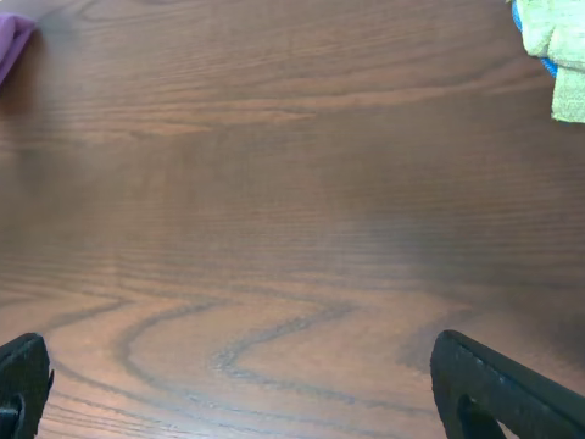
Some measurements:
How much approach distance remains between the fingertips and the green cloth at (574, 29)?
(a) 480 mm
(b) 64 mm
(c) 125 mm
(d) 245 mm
d
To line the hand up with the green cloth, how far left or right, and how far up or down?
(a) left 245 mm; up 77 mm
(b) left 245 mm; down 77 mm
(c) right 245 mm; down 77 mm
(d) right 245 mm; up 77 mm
d
